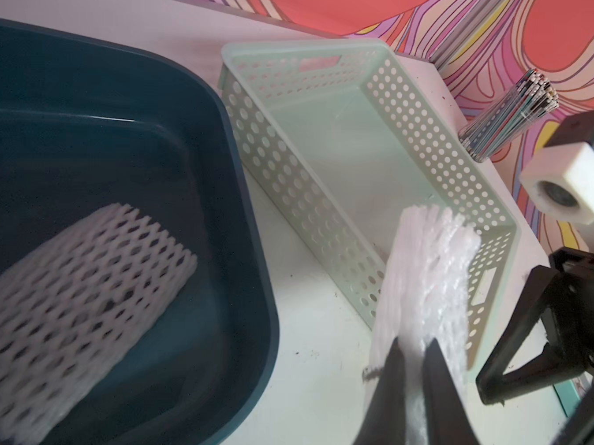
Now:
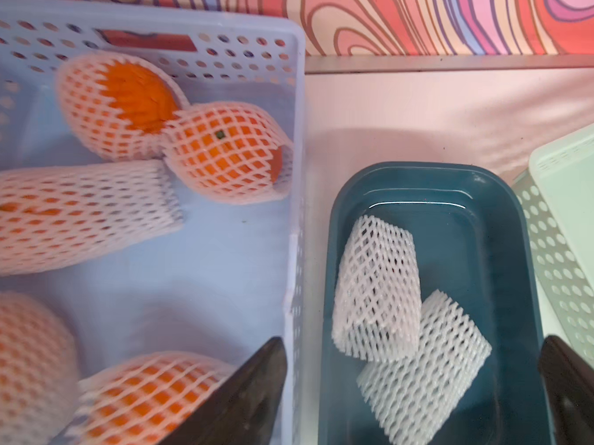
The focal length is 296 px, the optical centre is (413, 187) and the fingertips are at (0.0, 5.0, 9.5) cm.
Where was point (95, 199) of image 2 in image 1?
out of view
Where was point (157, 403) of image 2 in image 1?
out of view
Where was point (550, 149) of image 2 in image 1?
[245, 47]
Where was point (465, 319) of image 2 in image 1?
[143, 223]
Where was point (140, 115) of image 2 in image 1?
out of view
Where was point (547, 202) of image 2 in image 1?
[252, 97]
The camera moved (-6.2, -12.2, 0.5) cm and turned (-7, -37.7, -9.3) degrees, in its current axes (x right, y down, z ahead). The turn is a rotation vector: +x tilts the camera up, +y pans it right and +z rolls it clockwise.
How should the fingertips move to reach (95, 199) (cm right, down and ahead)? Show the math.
Same point in image 1: out of view, so can't triangulate
Depth ≈ 21.0 cm
Right of the camera = (x − centre x) × depth ÷ focal length = (95 − 413) × 21.0 ÷ 296 = -22.6 cm
Down from the camera = (y − centre y) × depth ÷ focal length = (199 − 187) × 21.0 ÷ 296 = 0.9 cm
From the fingertips = (right, down, depth) − fingertips = (-22.6, 0.9, 21.0) − (0.0, 5.0, 9.5) = (-22.6, -4.1, 11.5) cm
Between the fingers? no
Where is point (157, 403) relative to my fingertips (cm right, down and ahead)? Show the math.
Same point in image 1: out of view, so can't triangulate
Depth ≈ 17.7 cm
Right of the camera ≈ -15.4 cm
Down from the camera ≈ 12.2 cm
From the fingertips = (right, down, depth) − fingertips = (-15.4, 12.2, 17.7) − (0.0, 5.0, 9.5) = (-15.4, 7.2, 8.2) cm
Between the fingers? no
